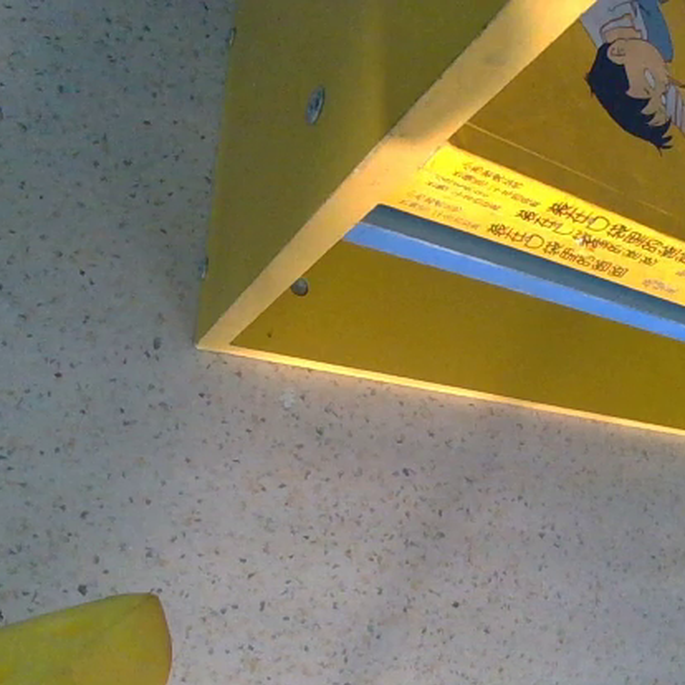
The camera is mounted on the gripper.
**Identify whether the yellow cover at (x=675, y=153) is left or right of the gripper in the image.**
Right.

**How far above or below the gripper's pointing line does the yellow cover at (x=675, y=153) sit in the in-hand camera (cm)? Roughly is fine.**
A correction of 5 cm up.

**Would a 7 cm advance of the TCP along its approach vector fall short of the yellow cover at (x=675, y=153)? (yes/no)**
yes

